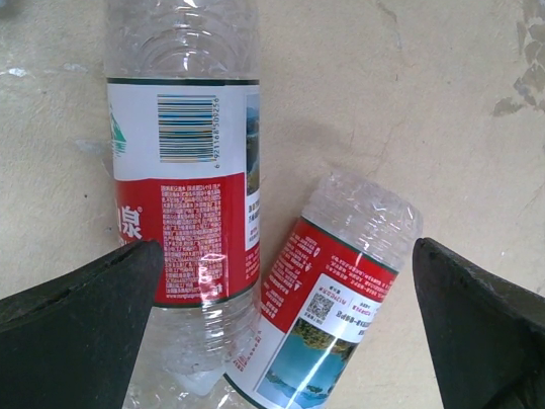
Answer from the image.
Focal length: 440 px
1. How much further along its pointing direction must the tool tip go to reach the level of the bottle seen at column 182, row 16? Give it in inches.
around 2.7 in
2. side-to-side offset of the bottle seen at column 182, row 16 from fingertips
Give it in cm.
left 3.8 cm
